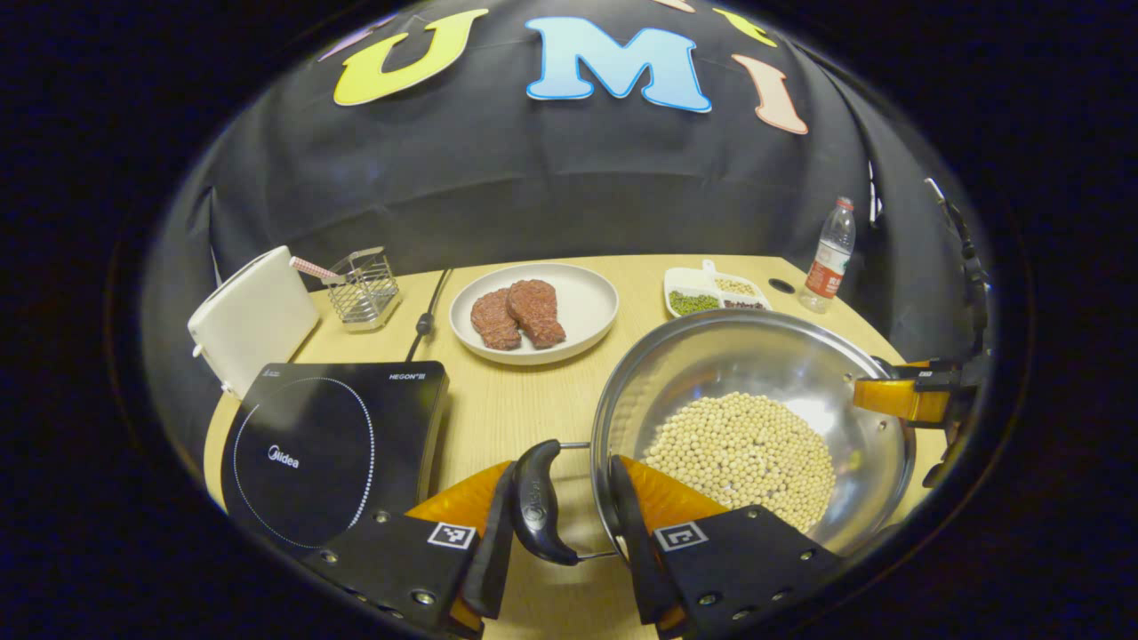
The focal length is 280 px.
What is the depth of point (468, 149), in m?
0.41
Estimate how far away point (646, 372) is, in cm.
20.0
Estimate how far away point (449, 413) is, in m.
0.26
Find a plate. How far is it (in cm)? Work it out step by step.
Location: (587, 307)
Endpoints: (449, 314), (616, 314)
Size in the image = 616 - 449 = 167 px
Actual size: about 22.3 cm
Distance from the camera = focal length * actual size / size in the image = 280 * 22.3 / 167 = 37.4 cm
